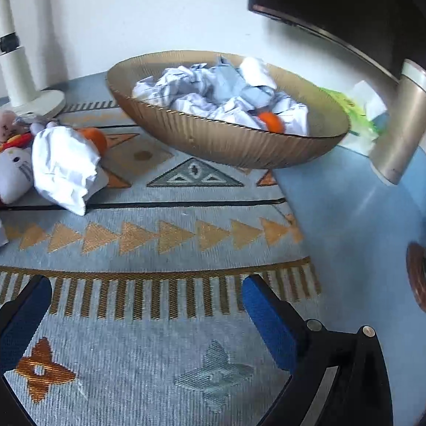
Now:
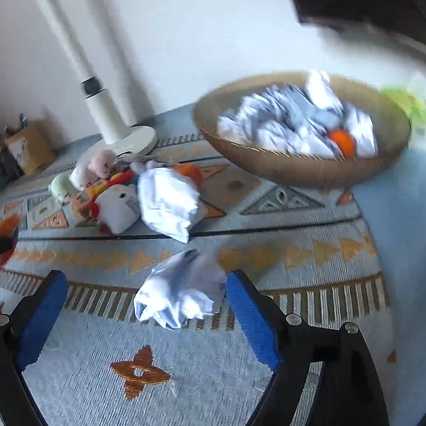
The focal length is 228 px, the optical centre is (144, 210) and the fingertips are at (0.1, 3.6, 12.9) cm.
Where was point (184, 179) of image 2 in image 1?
[84, 141]
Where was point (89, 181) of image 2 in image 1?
out of view
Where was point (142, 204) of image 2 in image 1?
[35, 168]
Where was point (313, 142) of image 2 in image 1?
[239, 115]
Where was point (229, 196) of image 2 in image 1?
[135, 167]
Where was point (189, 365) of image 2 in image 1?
[94, 361]
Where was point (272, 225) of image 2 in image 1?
[183, 200]
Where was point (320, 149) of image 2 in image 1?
[246, 122]
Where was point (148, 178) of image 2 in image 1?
[43, 138]
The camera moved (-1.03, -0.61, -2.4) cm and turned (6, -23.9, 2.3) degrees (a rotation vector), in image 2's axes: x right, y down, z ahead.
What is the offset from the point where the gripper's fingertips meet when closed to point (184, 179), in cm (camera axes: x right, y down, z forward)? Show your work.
In image 1: (84, 141)
Lens distortion: too large to triangulate
Estimated depth ~ 17.6 cm
Right of the camera = (x - centre x) * depth / focal length = (184 - 144) * 17.6 / 228 = 3.1 cm
Down from the camera = (y - centre y) * depth / focal length = (179 - 210) * 17.6 / 228 = -2.4 cm
Offset = (right, down, depth) - fingertips = (3.1, -2.4, 17.6) - (0.1, 3.6, 12.9) = (3.0, -6.0, 4.7) cm
Between the fingers? no
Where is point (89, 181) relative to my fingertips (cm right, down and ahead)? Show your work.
In image 1: out of view, so can't triangulate
Estimated depth ~ 29.8 cm
Right of the camera ~ -7.4 cm
Down from the camera ~ -4.0 cm
Offset = (right, down, depth) - fingertips = (-7.4, -4.0, 29.8) - (0.1, 3.6, 12.9) = (-7.5, -7.6, 16.9) cm
Between the fingers? no
